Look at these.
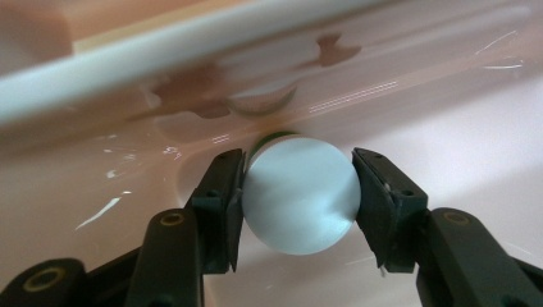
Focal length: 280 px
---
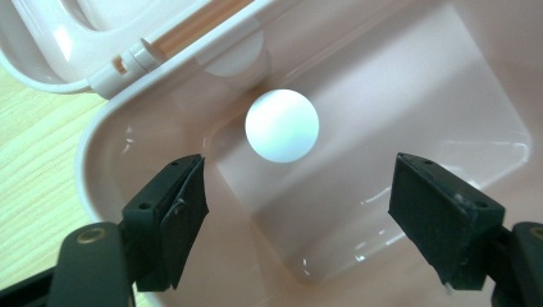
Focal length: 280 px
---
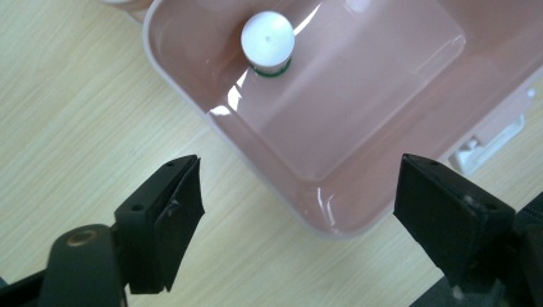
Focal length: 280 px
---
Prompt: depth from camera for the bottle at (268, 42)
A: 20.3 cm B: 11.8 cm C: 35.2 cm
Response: A

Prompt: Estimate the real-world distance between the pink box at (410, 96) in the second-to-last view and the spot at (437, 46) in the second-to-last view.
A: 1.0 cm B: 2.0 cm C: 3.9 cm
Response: C

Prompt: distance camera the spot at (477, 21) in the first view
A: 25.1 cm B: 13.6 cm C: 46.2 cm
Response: B

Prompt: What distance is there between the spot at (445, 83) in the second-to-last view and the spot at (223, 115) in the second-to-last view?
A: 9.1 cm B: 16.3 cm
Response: B

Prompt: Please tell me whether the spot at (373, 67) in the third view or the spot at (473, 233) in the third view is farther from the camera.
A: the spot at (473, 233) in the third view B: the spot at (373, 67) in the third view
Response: B

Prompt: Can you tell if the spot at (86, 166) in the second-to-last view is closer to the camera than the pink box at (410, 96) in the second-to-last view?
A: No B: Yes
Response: B

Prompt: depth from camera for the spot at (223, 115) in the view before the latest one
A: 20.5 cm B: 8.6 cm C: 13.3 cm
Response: A

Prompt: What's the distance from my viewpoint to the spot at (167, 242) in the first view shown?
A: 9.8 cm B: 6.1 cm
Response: B

